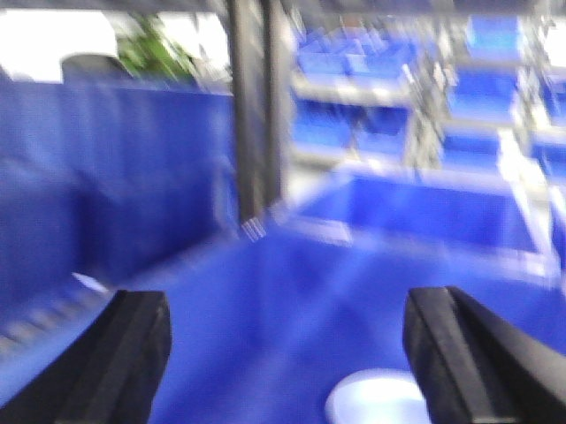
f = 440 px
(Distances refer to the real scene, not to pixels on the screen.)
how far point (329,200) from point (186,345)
About 18.7 inches
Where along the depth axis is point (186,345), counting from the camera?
About 18.0 inches
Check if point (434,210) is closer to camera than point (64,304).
Nope
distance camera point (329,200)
About 34.1 inches
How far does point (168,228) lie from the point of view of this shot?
About 30.3 inches
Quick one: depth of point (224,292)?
About 20.3 inches
